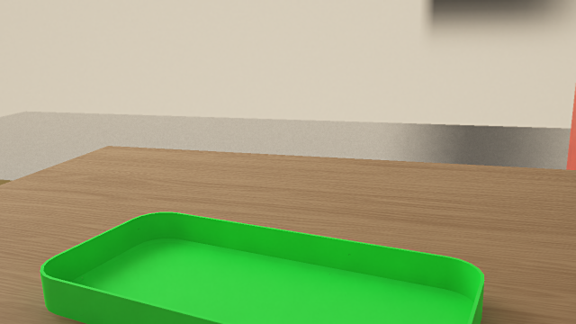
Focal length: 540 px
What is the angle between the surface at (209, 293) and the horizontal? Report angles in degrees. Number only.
0
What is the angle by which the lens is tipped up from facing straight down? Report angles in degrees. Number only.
75
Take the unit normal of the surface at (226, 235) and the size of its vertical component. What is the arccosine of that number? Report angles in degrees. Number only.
90
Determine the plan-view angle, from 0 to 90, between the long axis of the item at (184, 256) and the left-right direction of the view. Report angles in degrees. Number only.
26
